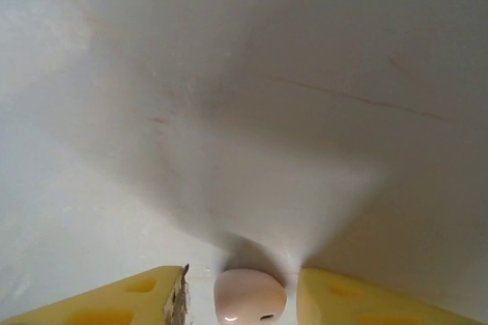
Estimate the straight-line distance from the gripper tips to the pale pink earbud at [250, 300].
0.005 meters
